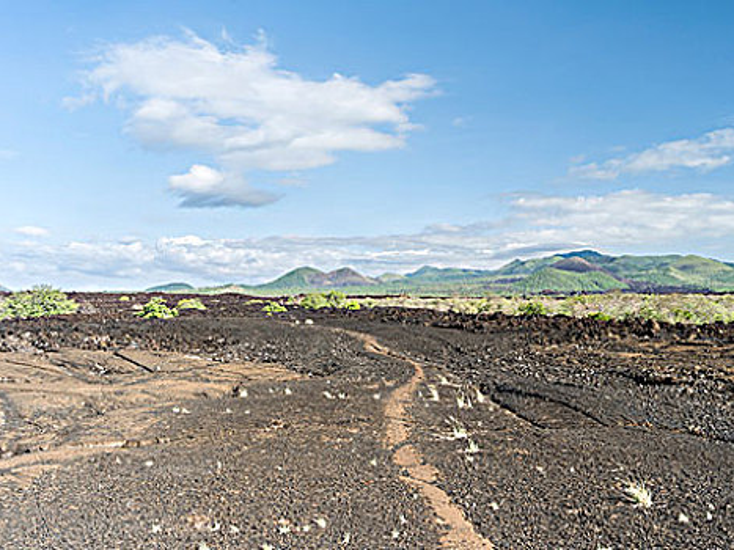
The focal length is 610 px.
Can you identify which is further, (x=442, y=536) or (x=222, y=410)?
(x=222, y=410)

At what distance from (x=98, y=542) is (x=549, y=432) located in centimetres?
801

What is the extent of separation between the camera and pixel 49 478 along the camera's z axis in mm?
9732

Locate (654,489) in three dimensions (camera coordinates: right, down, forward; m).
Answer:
(4.03, 3.01, 8.24)

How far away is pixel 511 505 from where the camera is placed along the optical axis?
7970 millimetres

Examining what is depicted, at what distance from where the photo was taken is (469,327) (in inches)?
1224

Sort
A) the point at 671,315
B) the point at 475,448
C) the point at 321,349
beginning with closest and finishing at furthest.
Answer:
the point at 475,448 < the point at 321,349 < the point at 671,315

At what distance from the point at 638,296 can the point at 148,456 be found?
48.1 meters

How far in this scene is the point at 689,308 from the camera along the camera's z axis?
129 ft

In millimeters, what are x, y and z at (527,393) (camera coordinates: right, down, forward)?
(4187, 3103, 15575)

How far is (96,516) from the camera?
8139mm

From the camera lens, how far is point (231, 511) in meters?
8.10

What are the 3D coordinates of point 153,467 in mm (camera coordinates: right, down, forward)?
(-3484, 3154, 10157)

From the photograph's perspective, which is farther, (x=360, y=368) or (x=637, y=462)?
(x=360, y=368)

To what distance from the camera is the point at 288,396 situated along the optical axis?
16275mm

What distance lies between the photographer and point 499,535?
711cm

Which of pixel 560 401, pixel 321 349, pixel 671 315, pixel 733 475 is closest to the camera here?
pixel 733 475

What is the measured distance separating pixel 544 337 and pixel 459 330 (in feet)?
19.1

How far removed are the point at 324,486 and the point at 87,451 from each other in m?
5.02

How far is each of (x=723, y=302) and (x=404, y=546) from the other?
149 ft

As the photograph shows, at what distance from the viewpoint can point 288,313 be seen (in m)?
45.3

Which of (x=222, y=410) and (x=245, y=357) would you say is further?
(x=245, y=357)

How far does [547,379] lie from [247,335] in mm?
15105
